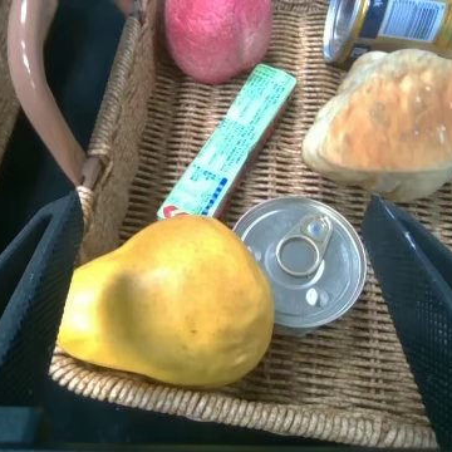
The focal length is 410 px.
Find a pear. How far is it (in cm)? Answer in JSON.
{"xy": [170, 301], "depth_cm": 14.4}
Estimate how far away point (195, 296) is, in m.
0.144
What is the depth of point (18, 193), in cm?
26.0
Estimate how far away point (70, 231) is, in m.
0.120
